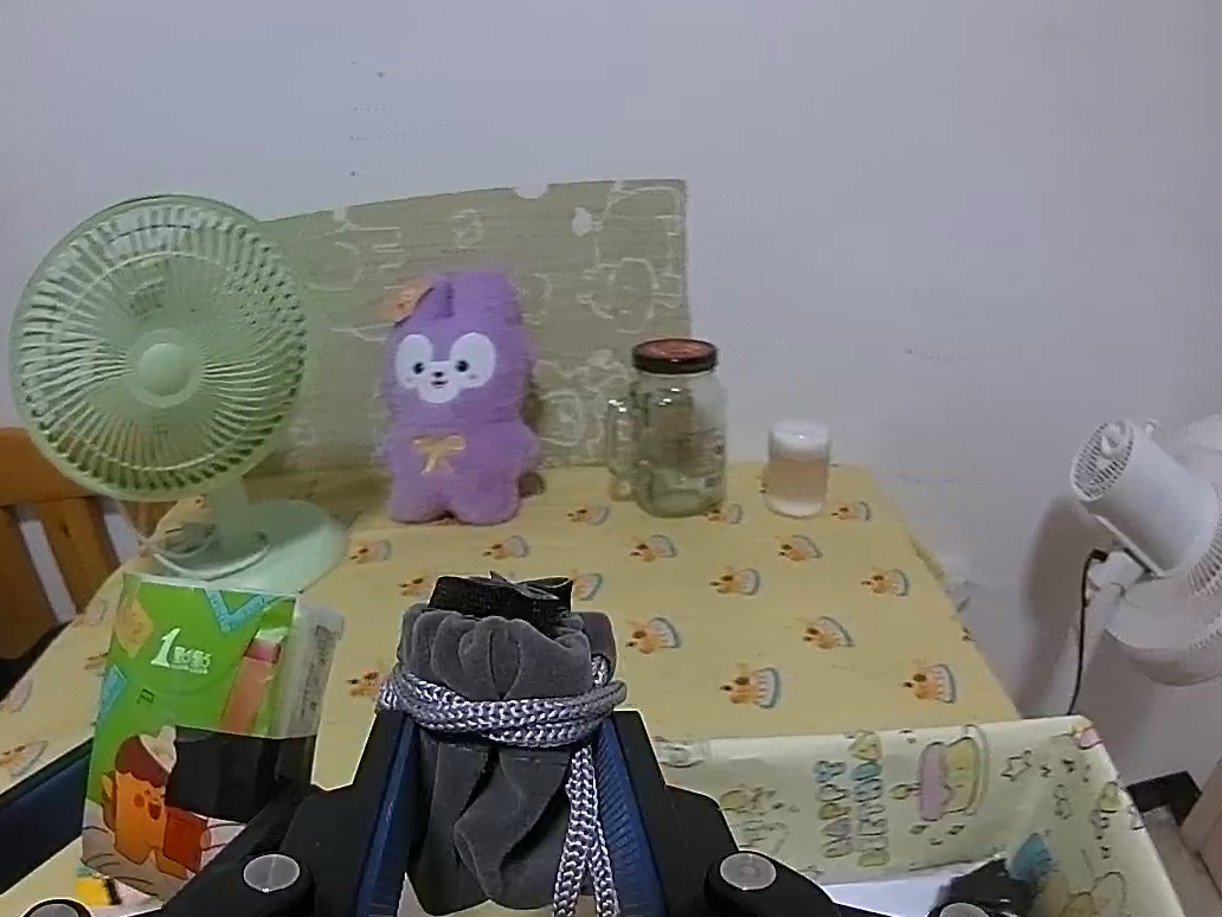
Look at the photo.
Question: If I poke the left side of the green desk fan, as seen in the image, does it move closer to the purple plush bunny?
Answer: Yes.

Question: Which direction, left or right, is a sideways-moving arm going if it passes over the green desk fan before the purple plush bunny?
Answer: Right.

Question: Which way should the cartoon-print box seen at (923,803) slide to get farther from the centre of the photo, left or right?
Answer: Right.

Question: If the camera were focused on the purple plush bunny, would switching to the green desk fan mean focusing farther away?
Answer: No.

